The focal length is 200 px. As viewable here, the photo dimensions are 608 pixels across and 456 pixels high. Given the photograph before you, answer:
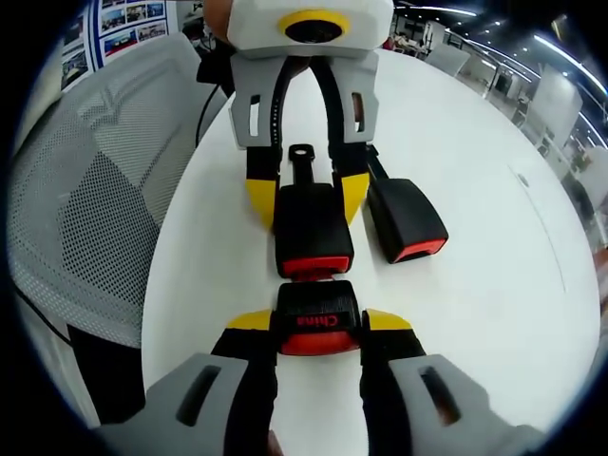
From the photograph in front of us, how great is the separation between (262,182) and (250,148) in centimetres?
2.5

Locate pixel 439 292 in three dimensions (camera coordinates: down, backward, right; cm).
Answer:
(5.2, -13.4, 10.7)

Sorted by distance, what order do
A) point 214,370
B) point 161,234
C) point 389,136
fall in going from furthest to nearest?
point 389,136 > point 161,234 > point 214,370

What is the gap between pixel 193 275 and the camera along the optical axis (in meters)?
0.137

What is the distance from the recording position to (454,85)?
50.9 centimetres

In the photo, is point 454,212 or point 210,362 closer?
point 210,362

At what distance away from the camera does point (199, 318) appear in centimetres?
12.0

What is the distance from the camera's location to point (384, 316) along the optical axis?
9.6cm

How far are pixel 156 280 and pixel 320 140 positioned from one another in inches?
9.07

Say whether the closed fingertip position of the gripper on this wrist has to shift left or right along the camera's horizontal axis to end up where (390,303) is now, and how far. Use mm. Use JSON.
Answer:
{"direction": "right", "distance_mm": 56}

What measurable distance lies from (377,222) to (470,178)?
198mm

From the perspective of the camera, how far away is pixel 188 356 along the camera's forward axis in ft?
0.337

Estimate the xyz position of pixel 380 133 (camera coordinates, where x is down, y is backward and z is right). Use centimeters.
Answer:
(-13.2, -24.5, 9.9)

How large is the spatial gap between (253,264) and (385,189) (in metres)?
0.119

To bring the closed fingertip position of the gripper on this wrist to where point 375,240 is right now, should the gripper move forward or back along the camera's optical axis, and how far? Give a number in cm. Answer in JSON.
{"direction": "forward", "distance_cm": 3.3}

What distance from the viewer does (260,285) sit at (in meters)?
0.137

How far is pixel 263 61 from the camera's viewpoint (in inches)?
3.28

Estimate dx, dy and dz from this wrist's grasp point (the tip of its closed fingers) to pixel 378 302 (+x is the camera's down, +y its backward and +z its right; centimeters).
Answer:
(-0.9, -0.6, 4.6)

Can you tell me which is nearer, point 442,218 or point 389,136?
point 442,218

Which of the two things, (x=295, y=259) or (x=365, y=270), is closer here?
(x=295, y=259)

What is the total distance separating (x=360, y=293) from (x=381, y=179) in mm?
96

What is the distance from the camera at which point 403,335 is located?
75 millimetres

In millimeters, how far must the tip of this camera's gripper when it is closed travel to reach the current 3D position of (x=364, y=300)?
37

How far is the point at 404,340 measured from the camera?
0.235 feet

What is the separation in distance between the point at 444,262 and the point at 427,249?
0.119 ft

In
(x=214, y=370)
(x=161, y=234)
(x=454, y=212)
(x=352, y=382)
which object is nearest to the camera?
(x=214, y=370)

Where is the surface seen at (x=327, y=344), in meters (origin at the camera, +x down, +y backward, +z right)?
(0.066, -0.101, 0.010)
